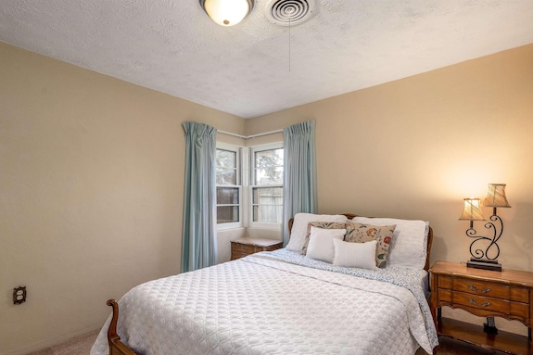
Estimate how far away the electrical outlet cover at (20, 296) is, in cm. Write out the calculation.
Edges: (19, 285), (19, 304)
Physical size ≈ 15.5 cm
Size in pixels = 304 - 285 = 19 px
Focal length ≈ 270 px
Distance from the camera = focal length × physical size / size in pixels = 270 × 15.5 / 19 = 220.3 cm
